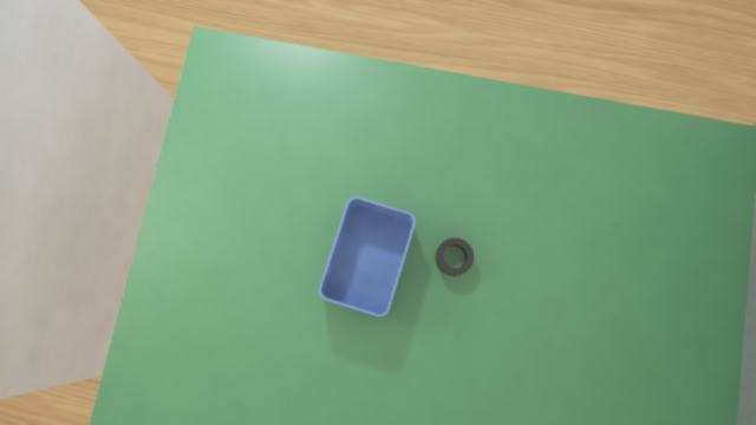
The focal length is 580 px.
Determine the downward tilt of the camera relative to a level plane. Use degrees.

80

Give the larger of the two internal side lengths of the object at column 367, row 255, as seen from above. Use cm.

14

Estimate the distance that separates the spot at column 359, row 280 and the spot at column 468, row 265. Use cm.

15

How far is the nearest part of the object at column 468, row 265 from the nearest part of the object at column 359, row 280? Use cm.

4

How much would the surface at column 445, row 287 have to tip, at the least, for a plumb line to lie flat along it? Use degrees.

90

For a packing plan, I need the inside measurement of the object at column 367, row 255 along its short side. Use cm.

9

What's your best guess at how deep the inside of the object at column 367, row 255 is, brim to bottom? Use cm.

5

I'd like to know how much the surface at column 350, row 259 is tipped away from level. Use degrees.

0

